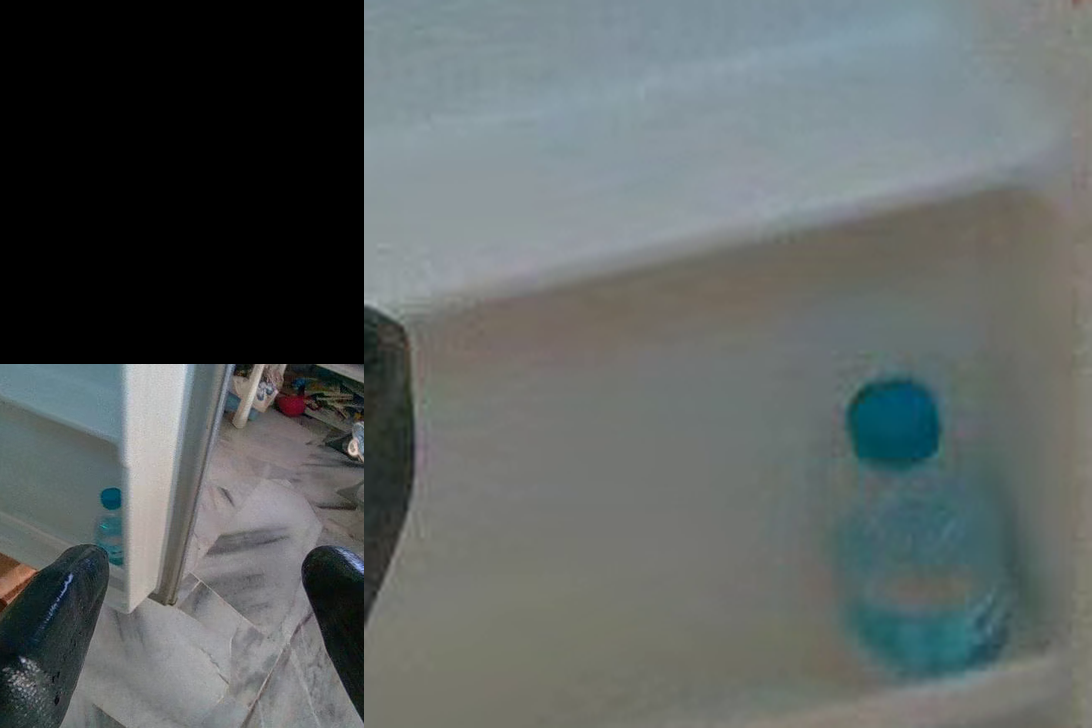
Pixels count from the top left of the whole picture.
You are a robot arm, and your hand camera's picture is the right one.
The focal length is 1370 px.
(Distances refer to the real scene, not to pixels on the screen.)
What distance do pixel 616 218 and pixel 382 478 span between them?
26.5 cm

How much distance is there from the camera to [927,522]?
0.469 m

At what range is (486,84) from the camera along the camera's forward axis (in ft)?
1.227

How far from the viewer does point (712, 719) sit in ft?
1.712

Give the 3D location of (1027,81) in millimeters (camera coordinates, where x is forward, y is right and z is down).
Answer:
(358, 80, -75)

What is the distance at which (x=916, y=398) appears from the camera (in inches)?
17.29

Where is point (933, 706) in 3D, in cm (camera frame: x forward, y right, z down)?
(49.8, 7.5, 12.3)

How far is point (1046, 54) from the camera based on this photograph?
1.142 feet

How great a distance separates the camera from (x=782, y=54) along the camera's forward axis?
0.378 meters

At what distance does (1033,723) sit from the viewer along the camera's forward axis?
1.687ft

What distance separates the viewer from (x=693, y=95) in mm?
379

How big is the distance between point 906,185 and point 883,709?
22.4 cm

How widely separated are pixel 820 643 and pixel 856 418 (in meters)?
0.108

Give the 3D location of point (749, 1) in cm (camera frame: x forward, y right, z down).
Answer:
(37.0, 0.6, -9.9)

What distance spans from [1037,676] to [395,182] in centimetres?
28.3

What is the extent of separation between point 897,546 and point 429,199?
0.202m

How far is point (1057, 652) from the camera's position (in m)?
0.484
